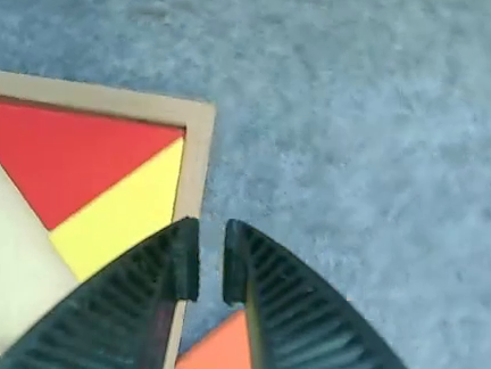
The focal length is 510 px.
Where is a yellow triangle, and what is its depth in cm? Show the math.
Position in the image: (132, 210)
Opposite edges: (64, 259), (177, 178)
Size in the image = sqrt((177 - 64)^2 + (259 - 178)^2) = 139 px
Actual size: about 5.6 cm
Distance from the camera = focal length * actual size / size in the image = 510 * 5.6 / 139 = 20.5 cm
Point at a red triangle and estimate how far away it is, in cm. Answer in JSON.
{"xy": [61, 156], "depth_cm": 20.6}
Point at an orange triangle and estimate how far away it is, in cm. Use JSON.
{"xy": [221, 353], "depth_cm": 20.3}
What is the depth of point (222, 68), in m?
0.210
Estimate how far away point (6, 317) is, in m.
0.215
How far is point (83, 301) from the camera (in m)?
0.093
